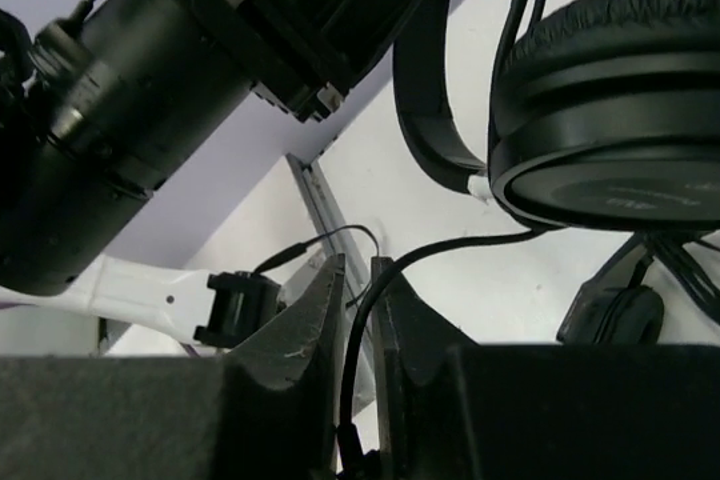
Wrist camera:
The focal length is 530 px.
In the left-right direction, how far is the headphones located at <690, 96> from the fingers (mm)?
right by 55
